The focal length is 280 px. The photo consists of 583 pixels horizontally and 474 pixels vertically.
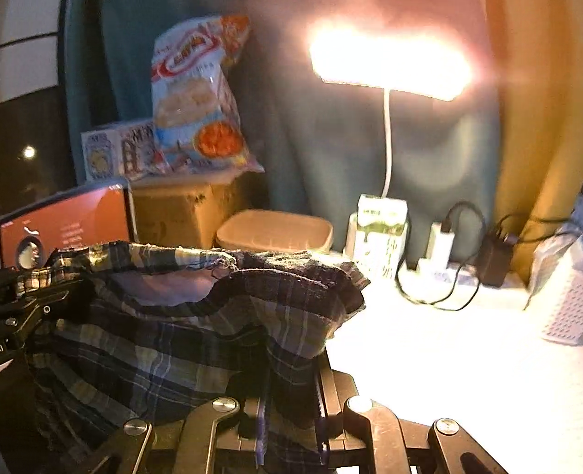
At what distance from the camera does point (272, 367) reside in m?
0.094

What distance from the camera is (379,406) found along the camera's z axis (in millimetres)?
70

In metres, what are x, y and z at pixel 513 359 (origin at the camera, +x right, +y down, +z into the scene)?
(0.275, 0.137, 0.242)

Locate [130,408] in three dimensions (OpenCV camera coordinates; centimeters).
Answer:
(-9.1, 9.2, 11.7)

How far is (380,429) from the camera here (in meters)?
0.059

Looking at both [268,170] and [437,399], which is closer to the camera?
[437,399]

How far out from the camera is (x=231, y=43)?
1.299 feet

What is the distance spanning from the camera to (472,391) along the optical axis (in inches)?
8.57

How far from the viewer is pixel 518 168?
28.6 centimetres

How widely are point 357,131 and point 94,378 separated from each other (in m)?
0.387

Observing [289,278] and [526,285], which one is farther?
[526,285]

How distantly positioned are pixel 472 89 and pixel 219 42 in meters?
0.374

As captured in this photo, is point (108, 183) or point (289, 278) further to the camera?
point (108, 183)

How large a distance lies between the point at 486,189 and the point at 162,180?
457mm

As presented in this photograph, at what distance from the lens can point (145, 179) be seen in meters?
0.408

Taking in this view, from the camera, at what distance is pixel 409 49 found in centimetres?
21.2

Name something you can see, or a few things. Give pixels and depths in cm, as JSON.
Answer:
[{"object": "pants", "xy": [183, 330], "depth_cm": 12.7}, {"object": "bright desk lamp", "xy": [389, 68], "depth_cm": 23.4}, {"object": "white table", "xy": [500, 400], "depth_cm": 19.8}]

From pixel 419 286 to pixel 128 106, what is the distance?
2.111 ft
